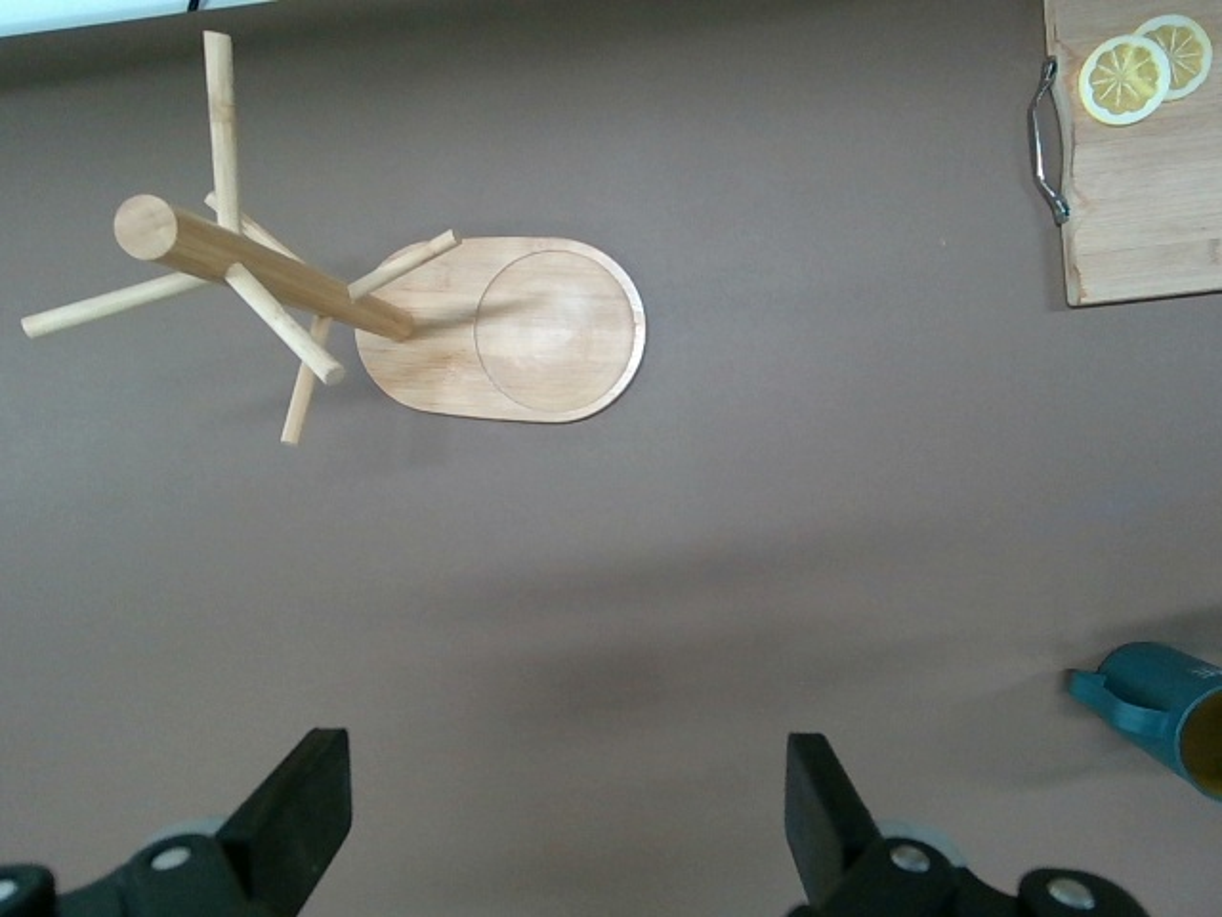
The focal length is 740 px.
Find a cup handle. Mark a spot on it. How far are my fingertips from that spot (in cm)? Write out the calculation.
Where the fingertips would meet: pixel (570, 746), depth ≈ 16.4 cm
Cup handle: pixel (1089, 686), depth ≈ 53.0 cm
Forward = object depth - fingertip depth = 53.0 - 16.4 = 36.6 cm
Right of the fingertips ≈ 35.2 cm
Down from the fingertips ≈ 9.7 cm
Distance = sqrt(forward^2 + right^2 + down^2) = sqrt(36.6^2 + 35.2^2 + 9.7^2) = 51.7 cm
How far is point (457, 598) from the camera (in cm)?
57.7
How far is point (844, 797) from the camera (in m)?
0.122
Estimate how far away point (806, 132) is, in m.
0.545
